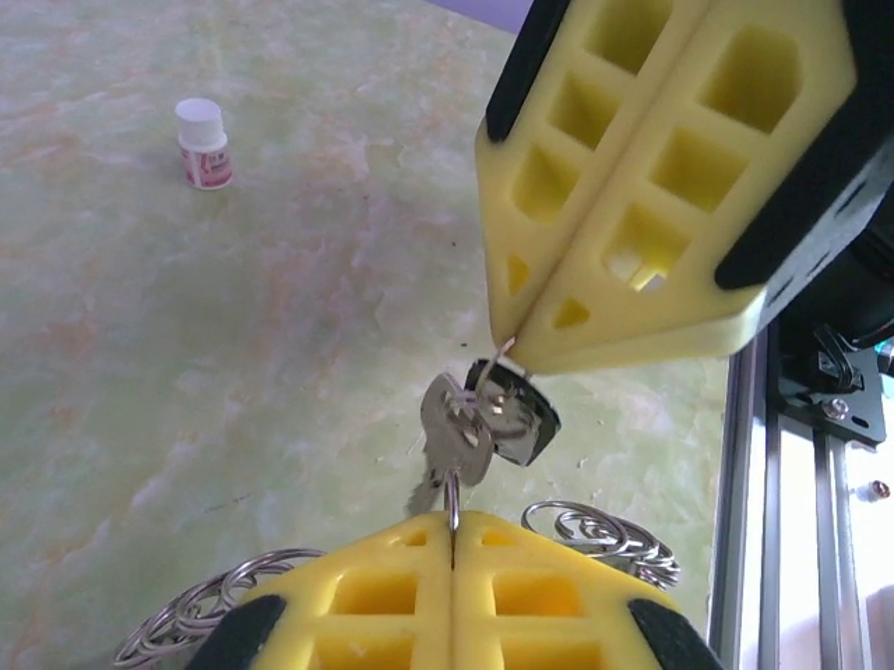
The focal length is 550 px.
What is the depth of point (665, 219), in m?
0.07
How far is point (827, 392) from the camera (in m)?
0.34
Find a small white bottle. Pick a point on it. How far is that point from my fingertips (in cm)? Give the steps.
Where the fingertips would meet: pixel (453, 506), depth ~ 9.5 cm
Small white bottle: pixel (203, 147), depth ~ 33.8 cm
Forward = object depth - fingertip depth = 33.8 - 9.5 = 24.3 cm
Right of the fingertips ~ -15.2 cm
Down from the fingertips ~ -14.6 cm
Distance = sqrt(forward**2 + right**2 + down**2) = sqrt(24.3**2 + (-15.2)**2 + (-14.6)**2) = 32.2 cm
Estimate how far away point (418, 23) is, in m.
0.57
